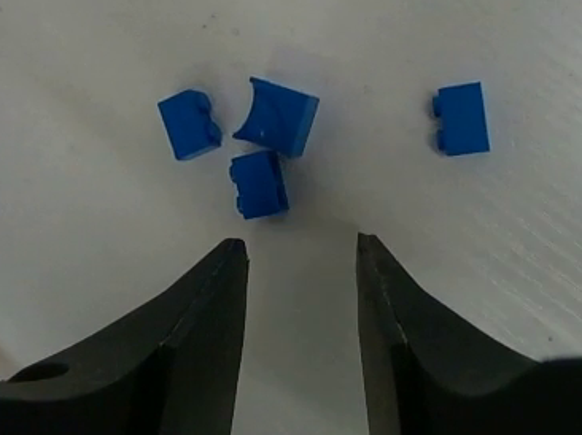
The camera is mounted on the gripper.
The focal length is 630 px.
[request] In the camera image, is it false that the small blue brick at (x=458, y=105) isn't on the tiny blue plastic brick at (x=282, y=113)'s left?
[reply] no
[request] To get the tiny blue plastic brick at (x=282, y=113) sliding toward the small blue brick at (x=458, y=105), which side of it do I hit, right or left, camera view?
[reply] left
